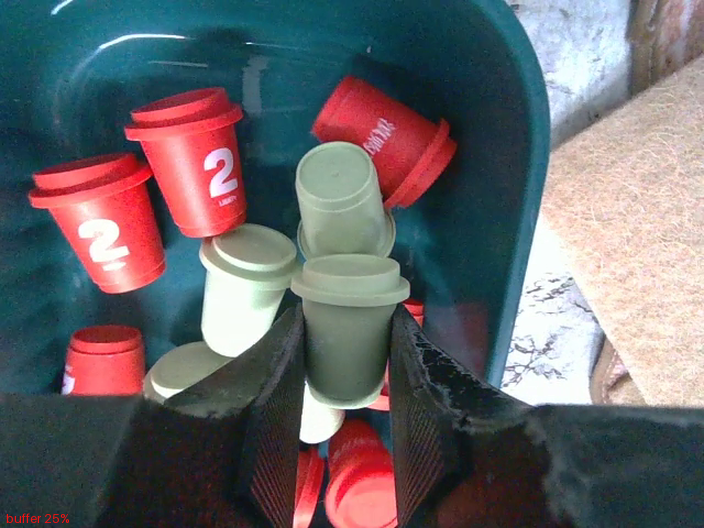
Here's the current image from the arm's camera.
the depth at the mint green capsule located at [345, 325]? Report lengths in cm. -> approx. 12.6 cm
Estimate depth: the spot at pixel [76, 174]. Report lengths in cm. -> approx. 12.7 cm
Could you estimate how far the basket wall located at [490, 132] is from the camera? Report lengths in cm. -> approx. 12.8 cm
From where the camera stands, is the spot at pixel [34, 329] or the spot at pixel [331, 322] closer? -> the spot at pixel [331, 322]
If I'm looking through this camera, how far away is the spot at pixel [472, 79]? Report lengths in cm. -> approx. 12.7 cm
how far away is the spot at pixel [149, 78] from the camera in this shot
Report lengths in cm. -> approx. 14.9 cm
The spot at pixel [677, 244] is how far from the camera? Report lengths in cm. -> approx. 18.2 cm
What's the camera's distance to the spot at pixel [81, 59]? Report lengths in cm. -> approx. 14.1 cm
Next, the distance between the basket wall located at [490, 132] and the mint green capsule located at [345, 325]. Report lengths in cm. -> approx. 7.1 cm
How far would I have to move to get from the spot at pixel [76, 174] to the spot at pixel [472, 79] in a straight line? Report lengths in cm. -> approx. 12.1 cm
